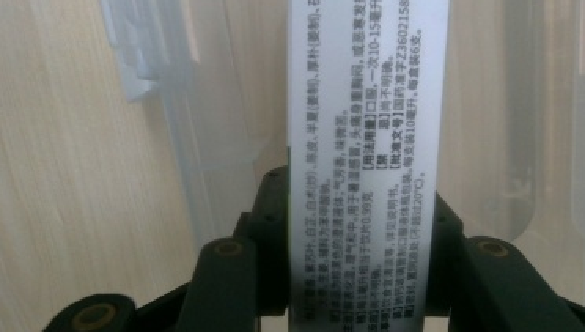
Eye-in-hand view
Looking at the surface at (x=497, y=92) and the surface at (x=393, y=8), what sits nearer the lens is the surface at (x=393, y=8).
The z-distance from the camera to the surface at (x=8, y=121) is 20.9 centimetres.
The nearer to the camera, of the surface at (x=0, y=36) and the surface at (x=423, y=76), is the surface at (x=423, y=76).
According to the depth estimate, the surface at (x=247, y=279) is 6.5 centimetres from the camera.
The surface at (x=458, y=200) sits 22.0 centimetres from the camera.
